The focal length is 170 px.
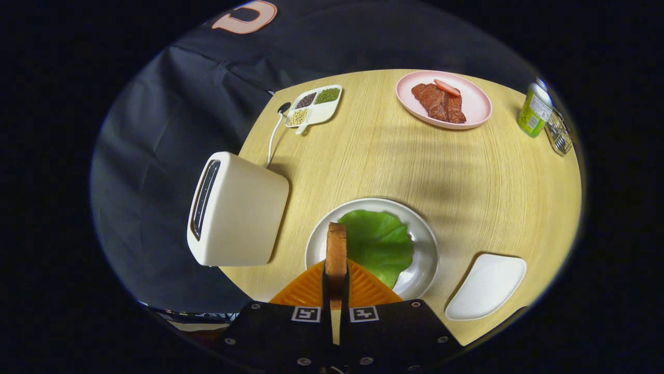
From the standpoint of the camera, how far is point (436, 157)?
23.7 cm

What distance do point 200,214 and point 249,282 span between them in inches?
9.86

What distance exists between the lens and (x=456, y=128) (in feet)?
0.700

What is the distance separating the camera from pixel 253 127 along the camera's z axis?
53.6 centimetres

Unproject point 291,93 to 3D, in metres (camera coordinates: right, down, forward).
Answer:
(-0.163, -0.417, 0.503)

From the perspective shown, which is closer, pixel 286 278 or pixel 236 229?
pixel 236 229

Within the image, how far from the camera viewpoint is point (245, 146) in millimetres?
514

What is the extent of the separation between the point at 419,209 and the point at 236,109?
3.179 ft

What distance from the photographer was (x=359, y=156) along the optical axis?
30.2cm

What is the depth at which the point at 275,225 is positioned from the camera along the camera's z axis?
311 millimetres

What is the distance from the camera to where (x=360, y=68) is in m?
0.454

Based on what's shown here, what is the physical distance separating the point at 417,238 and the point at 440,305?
13.8 cm

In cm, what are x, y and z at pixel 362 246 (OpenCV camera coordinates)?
(3.7, 8.5, 22.9)

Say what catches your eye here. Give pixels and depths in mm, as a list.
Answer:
- broad green lettuce leaf (382, 244): 218 mm
- round white plate (425, 259): 195 mm
- upright toasted brown bread slice (336, 249): 121 mm

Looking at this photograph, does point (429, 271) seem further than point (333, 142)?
No

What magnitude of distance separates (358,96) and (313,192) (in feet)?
0.949

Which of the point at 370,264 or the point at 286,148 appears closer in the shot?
the point at 370,264

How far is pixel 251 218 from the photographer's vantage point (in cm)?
25.8
